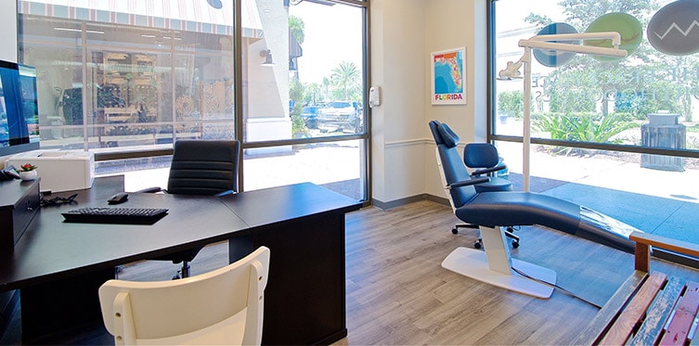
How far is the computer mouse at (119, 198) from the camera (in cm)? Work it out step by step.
Endpoints: (107, 201), (129, 195)
Real size ≈ 11.9 cm
Apparent size = √((129 − 107)² + (201 − 195)²) = 23 px
Focal length ≈ 400 px
Distance from the camera = focal length × real size ÷ apparent size = 400 × 11.9 ÷ 23 = 207.0 cm
